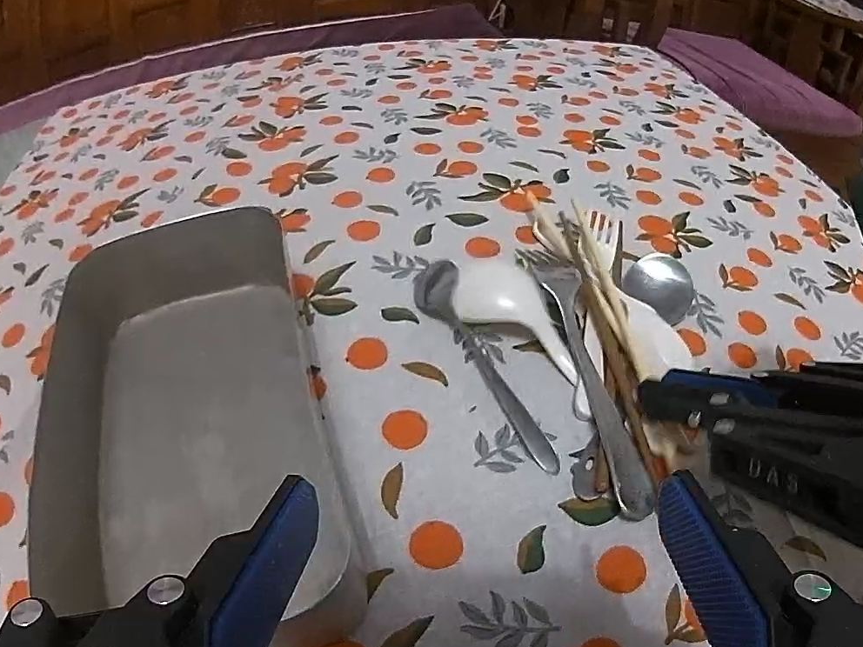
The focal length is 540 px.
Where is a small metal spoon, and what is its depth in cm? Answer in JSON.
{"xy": [657, 280], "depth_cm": 28.8}
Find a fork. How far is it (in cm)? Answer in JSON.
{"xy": [556, 276], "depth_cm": 29.3}
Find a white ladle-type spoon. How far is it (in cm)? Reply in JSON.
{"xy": [492, 288], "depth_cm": 27.7}
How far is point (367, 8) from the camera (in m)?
1.05
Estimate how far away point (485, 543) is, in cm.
20.5
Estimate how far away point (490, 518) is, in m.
0.21
